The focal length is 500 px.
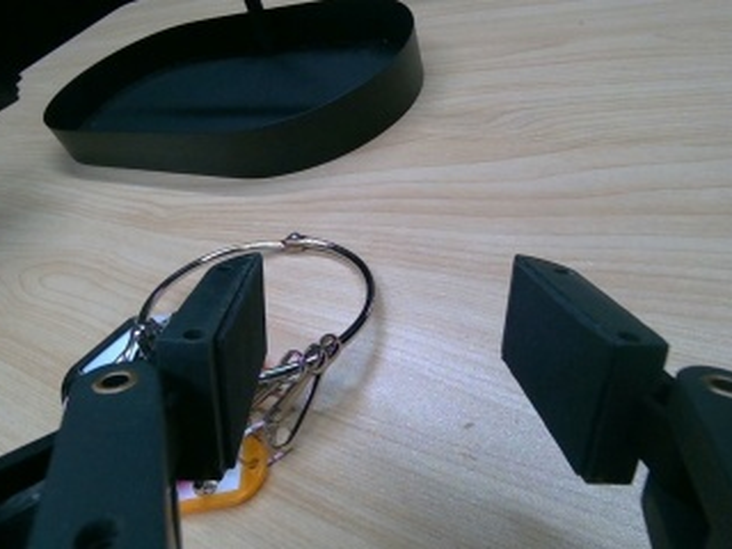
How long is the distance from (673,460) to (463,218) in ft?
0.477

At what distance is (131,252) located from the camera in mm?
253

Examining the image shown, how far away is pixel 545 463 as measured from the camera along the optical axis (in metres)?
0.133

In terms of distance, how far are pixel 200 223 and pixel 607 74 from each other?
0.714 feet

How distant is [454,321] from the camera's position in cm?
17.1

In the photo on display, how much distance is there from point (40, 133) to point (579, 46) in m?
0.418

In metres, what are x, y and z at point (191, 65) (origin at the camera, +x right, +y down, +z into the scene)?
(-0.152, -0.182, 0.423)

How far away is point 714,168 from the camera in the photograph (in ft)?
0.623

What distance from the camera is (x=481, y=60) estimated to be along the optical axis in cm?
29.3

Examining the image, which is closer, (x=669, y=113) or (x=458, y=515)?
(x=458, y=515)

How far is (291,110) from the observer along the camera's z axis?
31.2cm

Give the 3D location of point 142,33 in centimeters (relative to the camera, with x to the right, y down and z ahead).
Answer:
(-24.7, -26.8, 53.7)

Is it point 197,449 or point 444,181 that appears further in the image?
point 444,181

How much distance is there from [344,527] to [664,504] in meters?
0.089

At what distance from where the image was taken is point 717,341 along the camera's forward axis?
14.4 cm

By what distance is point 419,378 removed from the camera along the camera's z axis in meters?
0.160

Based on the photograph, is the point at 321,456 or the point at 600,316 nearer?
the point at 600,316

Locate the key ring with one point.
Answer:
[319, 245]
